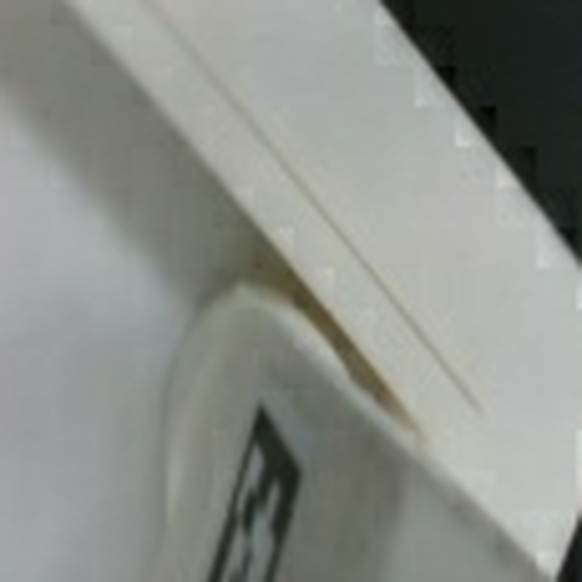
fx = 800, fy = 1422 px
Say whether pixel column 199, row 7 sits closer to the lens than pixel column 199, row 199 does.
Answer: Yes.
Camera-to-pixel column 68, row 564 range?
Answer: 5.8in.
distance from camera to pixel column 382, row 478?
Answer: 2.6in.
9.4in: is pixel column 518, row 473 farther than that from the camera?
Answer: No.
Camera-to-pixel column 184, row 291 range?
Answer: 5.7in.
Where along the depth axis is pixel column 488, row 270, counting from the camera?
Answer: 5.1in.
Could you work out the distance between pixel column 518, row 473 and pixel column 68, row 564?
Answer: 3.1in.
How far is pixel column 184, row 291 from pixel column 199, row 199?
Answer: 0.4in.
